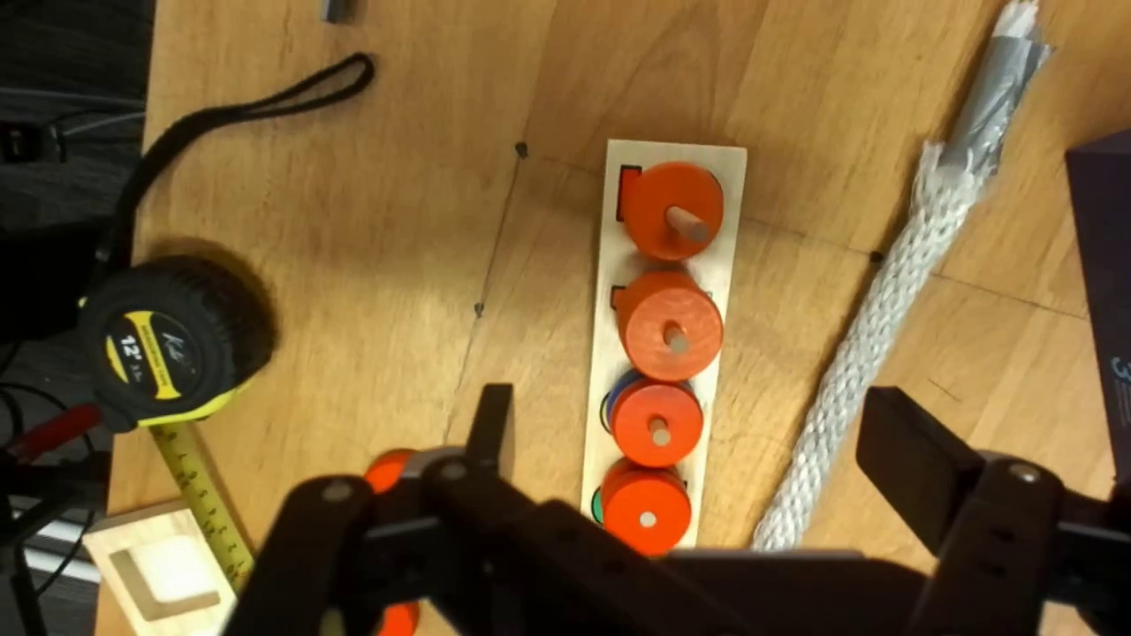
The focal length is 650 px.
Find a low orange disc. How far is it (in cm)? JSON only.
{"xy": [669, 321], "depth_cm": 23.1}
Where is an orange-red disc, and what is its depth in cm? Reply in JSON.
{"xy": [657, 413], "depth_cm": 25.1}
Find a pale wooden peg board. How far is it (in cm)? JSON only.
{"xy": [622, 263], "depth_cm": 26.2}
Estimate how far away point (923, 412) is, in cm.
13.9
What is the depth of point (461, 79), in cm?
24.8
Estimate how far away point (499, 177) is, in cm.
25.8
